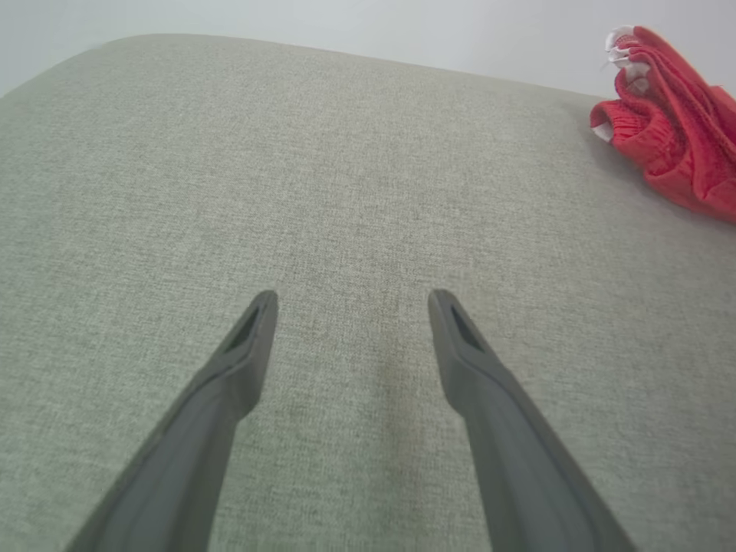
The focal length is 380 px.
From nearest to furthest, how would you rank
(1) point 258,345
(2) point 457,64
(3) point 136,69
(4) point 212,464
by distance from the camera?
(4) point 212,464 → (1) point 258,345 → (3) point 136,69 → (2) point 457,64

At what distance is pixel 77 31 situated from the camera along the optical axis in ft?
1.741

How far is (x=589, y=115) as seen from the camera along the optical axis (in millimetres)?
315

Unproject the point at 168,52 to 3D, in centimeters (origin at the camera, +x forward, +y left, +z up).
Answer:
(32.7, 18.0, 20.3)

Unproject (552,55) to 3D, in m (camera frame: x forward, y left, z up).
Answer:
(0.528, -0.256, 0.306)

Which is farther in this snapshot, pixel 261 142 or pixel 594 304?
pixel 261 142

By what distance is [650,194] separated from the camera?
23.3 centimetres

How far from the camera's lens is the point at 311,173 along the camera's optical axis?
0.206 meters

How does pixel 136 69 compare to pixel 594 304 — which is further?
pixel 136 69

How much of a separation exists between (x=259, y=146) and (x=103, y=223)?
0.095 metres

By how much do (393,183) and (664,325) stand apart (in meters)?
0.146

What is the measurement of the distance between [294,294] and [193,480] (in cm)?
9.9

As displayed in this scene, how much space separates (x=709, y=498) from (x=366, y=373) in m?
0.131

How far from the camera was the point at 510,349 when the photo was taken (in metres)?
0.152

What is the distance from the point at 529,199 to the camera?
213 millimetres

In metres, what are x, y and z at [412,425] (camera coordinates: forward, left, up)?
(0.131, -0.016, -0.054)

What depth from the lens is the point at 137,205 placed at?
0.178 m

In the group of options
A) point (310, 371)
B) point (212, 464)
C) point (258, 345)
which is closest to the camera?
point (212, 464)

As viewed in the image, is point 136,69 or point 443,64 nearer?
point 136,69

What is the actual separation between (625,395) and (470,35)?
1.739ft

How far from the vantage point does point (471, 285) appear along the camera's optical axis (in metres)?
0.169

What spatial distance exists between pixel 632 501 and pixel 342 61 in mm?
371

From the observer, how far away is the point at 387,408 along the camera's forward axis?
13.4cm
